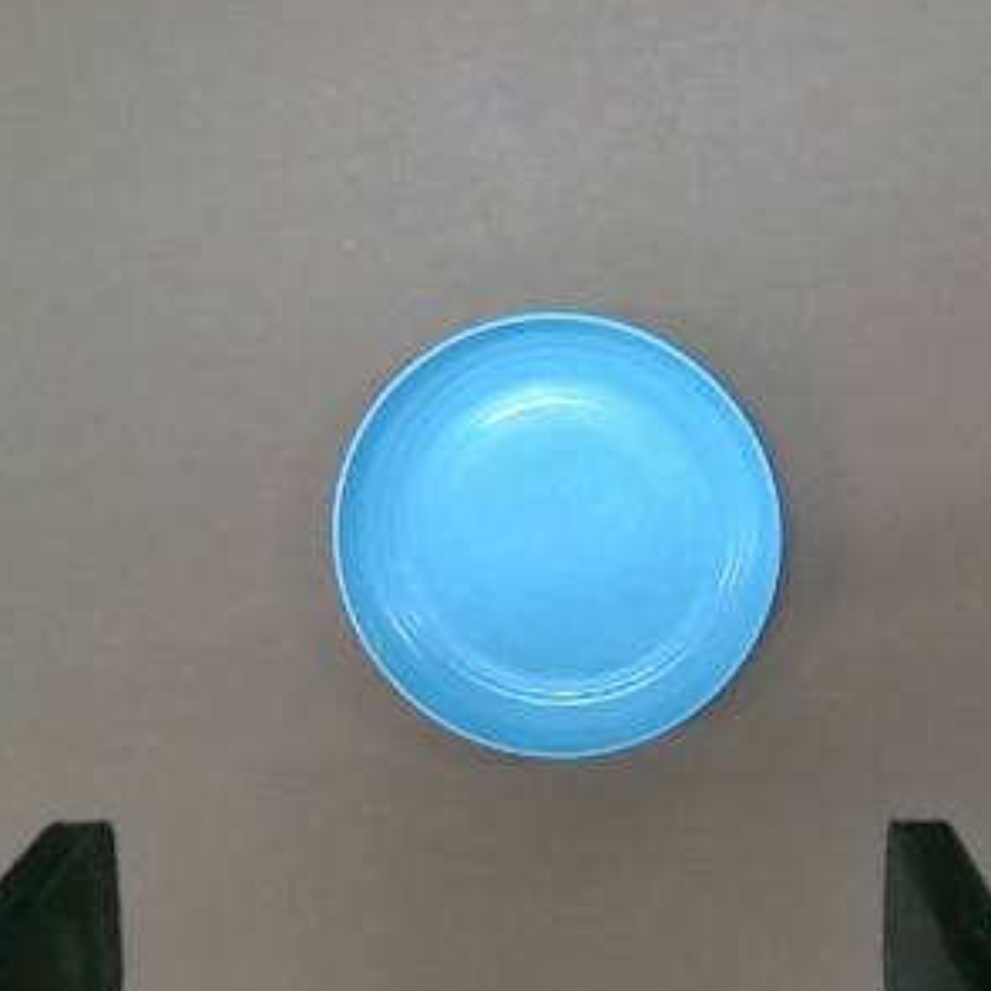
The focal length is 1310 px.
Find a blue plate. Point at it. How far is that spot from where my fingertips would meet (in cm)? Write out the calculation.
Where the fingertips would meet: pixel (506, 849), depth ≈ 16.4 cm
Blue plate: pixel (559, 502), depth ≈ 59.0 cm
Ahead = object depth − fingertip depth = 59.0 − 16.4 = 42.6 cm
Right of the fingertips ≈ -0.3 cm
Down from the fingertips ≈ 0.3 cm
Total distance = √(ahead² + right² + down²) = √(42.6² + (-0.3)² + 0.3²) = 42.6 cm
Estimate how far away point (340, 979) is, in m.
0.61
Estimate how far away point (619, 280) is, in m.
0.59
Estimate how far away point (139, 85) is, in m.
0.60
